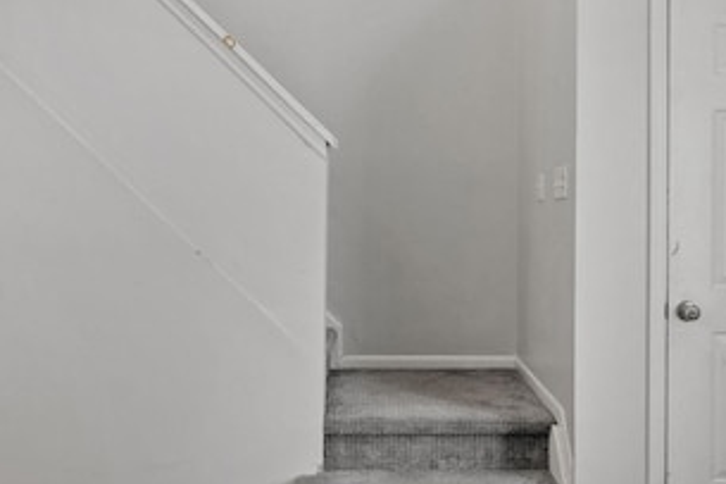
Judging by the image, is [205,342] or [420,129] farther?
[420,129]

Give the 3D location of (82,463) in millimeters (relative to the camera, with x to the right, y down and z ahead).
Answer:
(-1070, 842, 3739)

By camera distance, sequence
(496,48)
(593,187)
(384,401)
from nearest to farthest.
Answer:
1. (593,187)
2. (384,401)
3. (496,48)

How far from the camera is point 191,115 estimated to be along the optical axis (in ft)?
12.1

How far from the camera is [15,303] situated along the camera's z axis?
3717mm

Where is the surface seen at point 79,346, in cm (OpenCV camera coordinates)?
(-108, 40, 372)

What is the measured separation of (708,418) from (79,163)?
2.50m

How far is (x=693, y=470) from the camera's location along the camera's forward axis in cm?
337

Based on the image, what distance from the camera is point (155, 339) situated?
12.2 ft

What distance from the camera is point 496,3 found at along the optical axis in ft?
16.0

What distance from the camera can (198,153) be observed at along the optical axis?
368cm

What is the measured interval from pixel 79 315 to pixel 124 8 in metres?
1.19

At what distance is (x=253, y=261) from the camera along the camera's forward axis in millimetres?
3702

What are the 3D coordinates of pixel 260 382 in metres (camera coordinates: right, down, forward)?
(-0.39, 0.54, 3.71)

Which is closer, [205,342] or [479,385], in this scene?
[205,342]

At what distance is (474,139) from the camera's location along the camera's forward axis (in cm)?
490

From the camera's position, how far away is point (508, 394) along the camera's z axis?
424cm

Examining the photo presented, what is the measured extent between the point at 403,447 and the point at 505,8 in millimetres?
2360

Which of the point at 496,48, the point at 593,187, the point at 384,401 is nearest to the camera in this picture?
the point at 593,187

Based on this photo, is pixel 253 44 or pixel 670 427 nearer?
pixel 670 427

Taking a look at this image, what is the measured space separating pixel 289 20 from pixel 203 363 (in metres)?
2.02

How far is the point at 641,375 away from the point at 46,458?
225 centimetres

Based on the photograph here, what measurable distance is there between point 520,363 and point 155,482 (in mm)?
1948
